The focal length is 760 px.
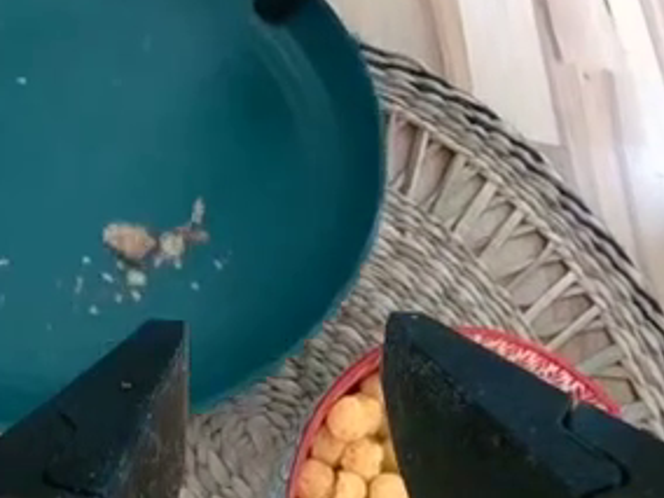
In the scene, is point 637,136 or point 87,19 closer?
point 87,19

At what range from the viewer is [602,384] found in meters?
0.311

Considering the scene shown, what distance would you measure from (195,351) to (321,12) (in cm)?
12.7

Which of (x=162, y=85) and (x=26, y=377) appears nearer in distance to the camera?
(x=26, y=377)

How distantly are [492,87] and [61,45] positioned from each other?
0.199 meters

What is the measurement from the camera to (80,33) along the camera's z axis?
269 mm

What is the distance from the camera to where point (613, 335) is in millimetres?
321

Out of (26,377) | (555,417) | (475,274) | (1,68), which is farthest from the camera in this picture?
(475,274)

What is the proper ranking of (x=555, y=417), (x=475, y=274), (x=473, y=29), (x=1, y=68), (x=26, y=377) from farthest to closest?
1. (x=473, y=29)
2. (x=475, y=274)
3. (x=1, y=68)
4. (x=26, y=377)
5. (x=555, y=417)

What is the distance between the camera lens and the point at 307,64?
280 millimetres

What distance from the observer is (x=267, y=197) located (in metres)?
0.272

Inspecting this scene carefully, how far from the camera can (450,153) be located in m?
0.330

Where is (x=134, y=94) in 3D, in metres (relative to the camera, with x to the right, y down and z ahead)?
(-0.073, -0.057, 0.271)

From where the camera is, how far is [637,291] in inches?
13.09

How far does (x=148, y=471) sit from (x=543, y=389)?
0.135ft

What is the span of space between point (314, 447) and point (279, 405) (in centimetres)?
6.0

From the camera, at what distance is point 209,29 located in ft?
0.924

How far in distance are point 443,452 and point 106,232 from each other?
0.623 feet

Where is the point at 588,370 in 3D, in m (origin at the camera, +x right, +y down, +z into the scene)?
(0.097, 0.046, 0.310)

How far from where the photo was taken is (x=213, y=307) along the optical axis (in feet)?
0.835

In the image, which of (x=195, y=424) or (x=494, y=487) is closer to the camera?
(x=494, y=487)

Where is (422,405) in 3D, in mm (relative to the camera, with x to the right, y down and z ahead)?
(10, 18, 92)
